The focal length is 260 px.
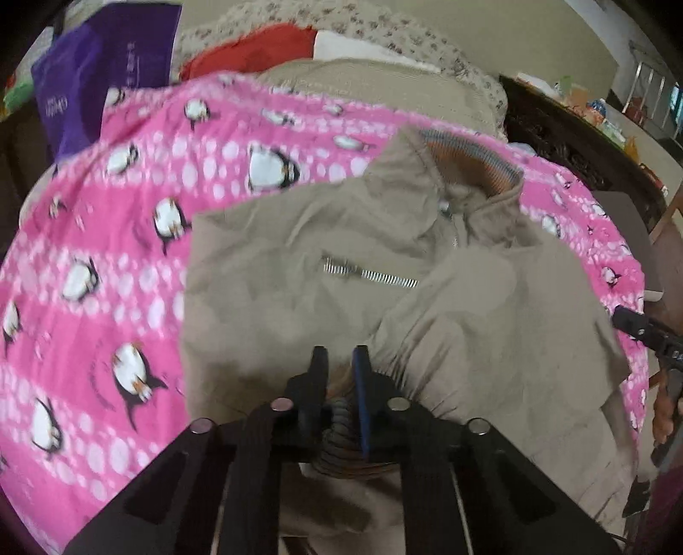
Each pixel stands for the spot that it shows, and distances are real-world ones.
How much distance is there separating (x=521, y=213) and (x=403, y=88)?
1.673 feet

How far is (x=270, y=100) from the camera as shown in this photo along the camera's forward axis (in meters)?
0.325

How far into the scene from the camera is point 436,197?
21.9 cm

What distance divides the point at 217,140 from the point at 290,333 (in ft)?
0.690

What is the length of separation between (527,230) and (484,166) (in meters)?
0.100

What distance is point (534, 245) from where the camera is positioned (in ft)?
0.753

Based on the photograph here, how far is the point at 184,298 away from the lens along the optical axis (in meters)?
0.149

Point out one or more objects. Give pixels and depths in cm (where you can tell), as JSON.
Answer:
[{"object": "dark cabinet", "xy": [567, 141]}, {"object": "pink penguin blanket", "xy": [127, 255], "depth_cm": 17.4}, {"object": "purple bag", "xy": [102, 68]}, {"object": "beige zip jacket", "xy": [324, 265], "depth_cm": 19.1}]

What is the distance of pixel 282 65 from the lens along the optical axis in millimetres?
505

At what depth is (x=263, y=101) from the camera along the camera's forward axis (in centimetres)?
31.5

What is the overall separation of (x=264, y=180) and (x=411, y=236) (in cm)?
14.3

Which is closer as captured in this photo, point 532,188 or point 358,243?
point 358,243

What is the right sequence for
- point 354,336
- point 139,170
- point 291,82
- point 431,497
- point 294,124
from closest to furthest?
point 431,497, point 354,336, point 139,170, point 294,124, point 291,82

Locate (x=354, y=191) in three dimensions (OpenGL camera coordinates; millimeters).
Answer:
(11, 83, -217)

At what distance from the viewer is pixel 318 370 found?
0.095 metres

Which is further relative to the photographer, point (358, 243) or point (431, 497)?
point (358, 243)

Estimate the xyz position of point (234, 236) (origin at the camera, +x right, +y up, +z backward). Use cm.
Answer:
(-7.8, 3.7, -17.9)

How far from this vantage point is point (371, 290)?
0.187 m
